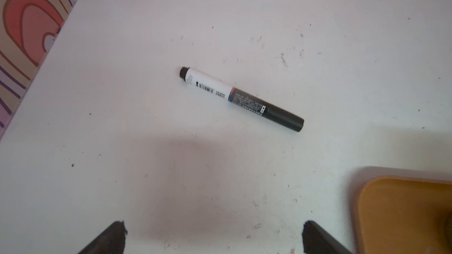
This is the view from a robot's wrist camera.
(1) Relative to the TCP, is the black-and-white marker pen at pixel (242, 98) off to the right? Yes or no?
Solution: yes
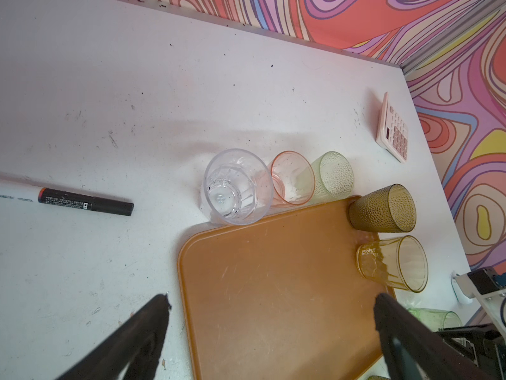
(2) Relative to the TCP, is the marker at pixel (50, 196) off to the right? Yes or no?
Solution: no
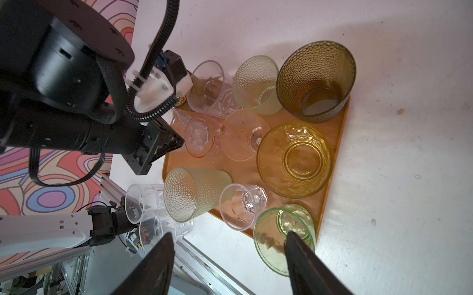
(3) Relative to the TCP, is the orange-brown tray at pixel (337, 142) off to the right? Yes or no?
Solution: yes
